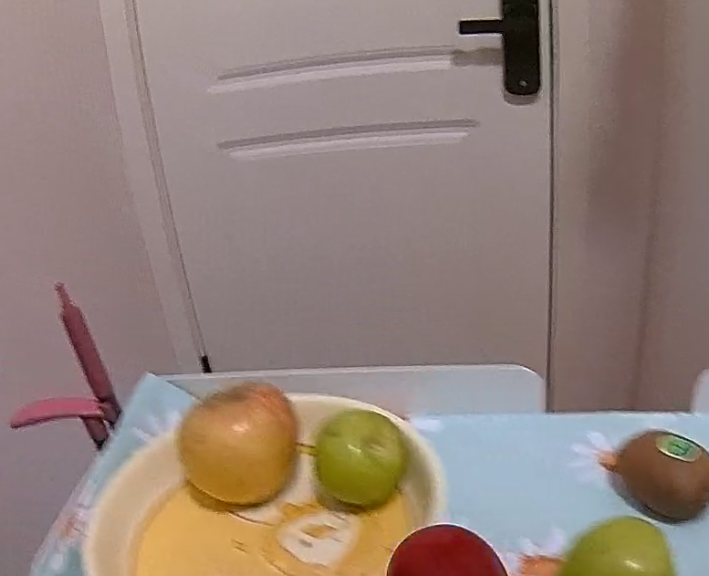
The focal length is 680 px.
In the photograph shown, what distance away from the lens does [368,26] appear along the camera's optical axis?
117.9 centimetres

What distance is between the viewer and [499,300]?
136.0 cm

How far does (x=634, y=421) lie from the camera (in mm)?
415

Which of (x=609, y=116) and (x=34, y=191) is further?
(x=609, y=116)

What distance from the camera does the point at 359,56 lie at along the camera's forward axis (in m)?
1.204

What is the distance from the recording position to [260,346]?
1496 millimetres

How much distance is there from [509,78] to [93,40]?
0.775 metres

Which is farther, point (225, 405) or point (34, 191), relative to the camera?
point (34, 191)

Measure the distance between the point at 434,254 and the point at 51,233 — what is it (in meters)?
0.720

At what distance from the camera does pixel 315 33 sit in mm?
1197

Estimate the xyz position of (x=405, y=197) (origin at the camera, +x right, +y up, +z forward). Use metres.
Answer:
(0.094, 0.174, 1.302)

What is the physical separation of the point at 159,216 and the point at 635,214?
94.6 cm

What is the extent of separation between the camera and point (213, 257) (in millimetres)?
1419

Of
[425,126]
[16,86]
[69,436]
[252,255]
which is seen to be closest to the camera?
[16,86]

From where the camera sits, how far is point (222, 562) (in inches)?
13.65

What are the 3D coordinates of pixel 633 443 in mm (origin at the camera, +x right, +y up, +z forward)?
(158, -85, 356)

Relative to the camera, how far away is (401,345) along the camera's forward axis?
4.719ft

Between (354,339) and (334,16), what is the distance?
667 millimetres

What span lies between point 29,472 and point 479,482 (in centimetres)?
84.6

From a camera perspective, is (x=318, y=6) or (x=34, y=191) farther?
(x=318, y=6)

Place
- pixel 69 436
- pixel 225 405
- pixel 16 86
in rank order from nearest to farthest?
pixel 225 405 → pixel 16 86 → pixel 69 436

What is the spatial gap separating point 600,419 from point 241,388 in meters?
0.232

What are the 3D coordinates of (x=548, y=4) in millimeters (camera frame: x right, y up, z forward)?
(318, 519, 1106)
